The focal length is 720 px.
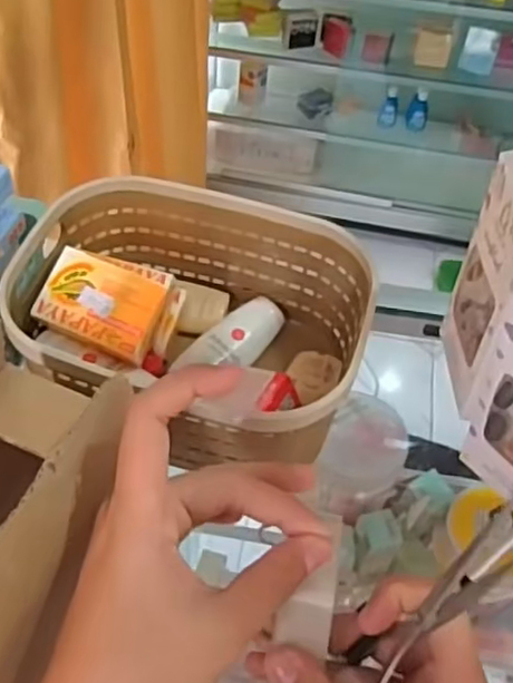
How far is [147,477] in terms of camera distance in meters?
0.277

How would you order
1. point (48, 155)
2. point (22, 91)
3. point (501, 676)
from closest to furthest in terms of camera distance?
point (501, 676), point (22, 91), point (48, 155)

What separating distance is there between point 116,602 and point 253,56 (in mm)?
1758

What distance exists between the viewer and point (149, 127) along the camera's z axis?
1.409 meters

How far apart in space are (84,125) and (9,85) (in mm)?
175

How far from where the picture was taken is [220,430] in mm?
413

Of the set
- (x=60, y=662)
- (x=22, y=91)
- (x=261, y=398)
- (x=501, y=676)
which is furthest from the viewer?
(x=22, y=91)

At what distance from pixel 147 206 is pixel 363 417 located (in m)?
0.258

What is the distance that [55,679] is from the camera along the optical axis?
0.273 metres

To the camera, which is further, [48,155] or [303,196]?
[303,196]

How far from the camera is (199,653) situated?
0.269 metres

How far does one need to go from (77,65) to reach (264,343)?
0.804 metres

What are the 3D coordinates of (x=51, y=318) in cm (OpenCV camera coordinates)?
(-12.7, -1.5, 44.0)

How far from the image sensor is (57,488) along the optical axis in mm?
295

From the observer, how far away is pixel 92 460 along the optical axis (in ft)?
1.020

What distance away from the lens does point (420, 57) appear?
5.794ft

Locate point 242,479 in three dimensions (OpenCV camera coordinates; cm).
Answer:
(-0.6, 5.9, 30.7)

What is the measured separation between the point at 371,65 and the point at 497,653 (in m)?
1.450

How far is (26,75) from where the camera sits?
3.494ft

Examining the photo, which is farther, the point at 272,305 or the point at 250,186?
the point at 250,186

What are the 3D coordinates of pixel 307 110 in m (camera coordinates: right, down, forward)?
(0.129, -0.597, 1.878)

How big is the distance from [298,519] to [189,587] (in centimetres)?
6.1

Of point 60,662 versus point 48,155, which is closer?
point 60,662
